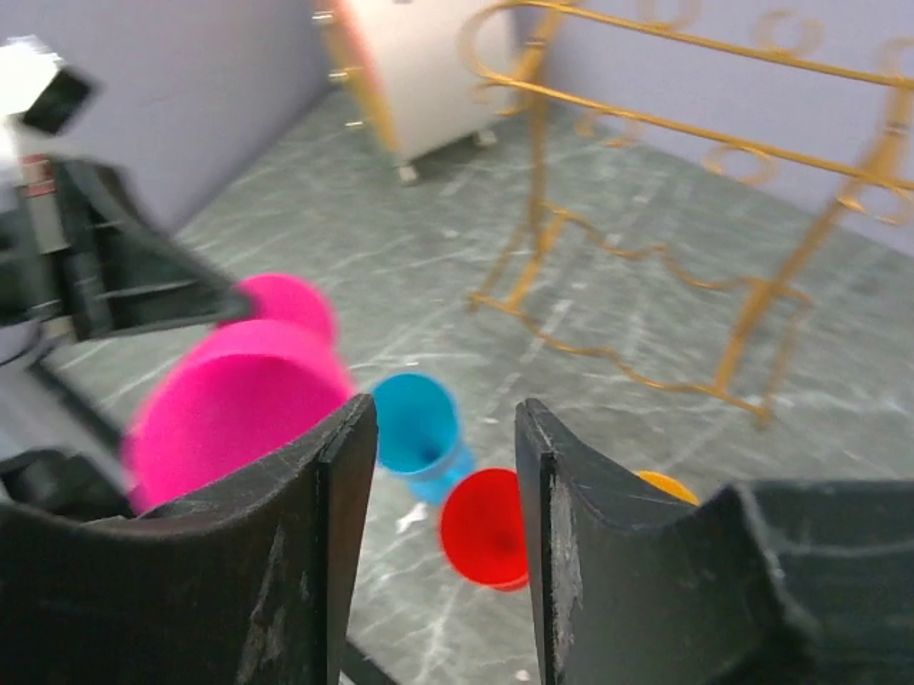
How far in the gripper's pointing direction does the gold rail seen at <880, 164> lie beyond the fingertips?
(A) 22.3 cm (B) 15.8 cm
A
Is the gold rail seen at <880, 164> right of the gripper or left of it?
(A) right (B) left
A
